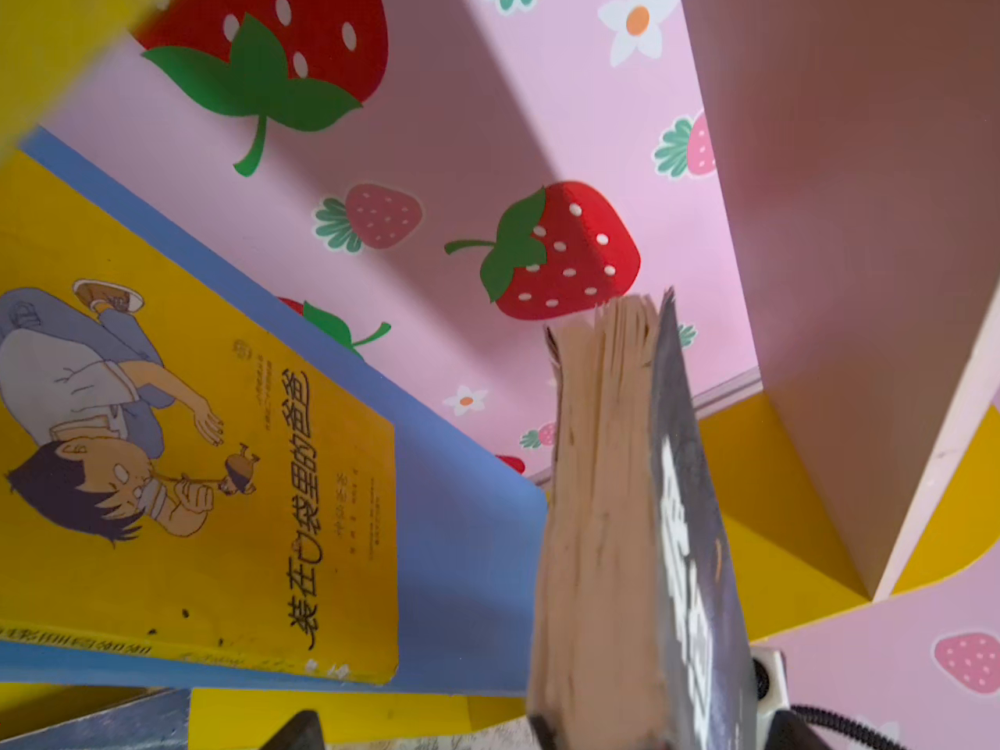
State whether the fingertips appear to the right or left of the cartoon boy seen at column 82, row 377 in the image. Right.
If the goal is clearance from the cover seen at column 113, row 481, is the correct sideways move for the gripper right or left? Right.
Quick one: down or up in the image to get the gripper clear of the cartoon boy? Down.
